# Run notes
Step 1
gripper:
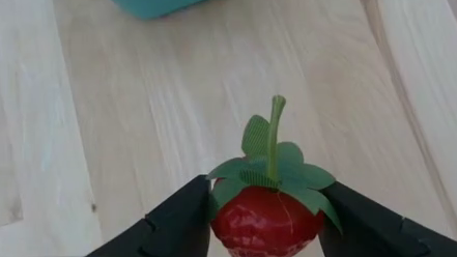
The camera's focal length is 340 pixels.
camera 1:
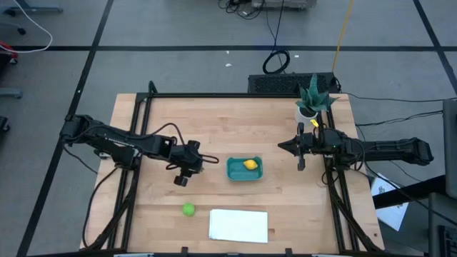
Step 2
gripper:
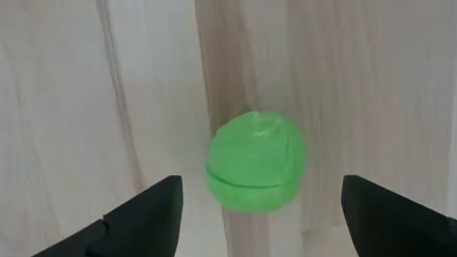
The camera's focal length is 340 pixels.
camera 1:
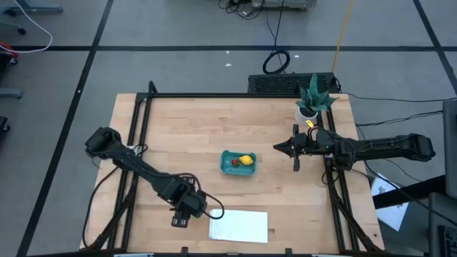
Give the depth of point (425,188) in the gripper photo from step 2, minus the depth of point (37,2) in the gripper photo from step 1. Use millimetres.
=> -34 mm
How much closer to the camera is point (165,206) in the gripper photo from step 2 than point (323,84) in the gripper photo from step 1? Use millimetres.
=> 104 mm
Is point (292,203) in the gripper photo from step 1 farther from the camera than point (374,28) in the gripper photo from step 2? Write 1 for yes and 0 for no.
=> 0
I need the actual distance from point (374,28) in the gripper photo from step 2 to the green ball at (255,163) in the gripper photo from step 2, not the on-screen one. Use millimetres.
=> approx. 95 mm
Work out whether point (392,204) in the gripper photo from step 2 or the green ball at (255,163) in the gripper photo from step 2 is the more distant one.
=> the green ball at (255,163) in the gripper photo from step 2
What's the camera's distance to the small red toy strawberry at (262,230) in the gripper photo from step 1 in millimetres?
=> approx. 77 mm
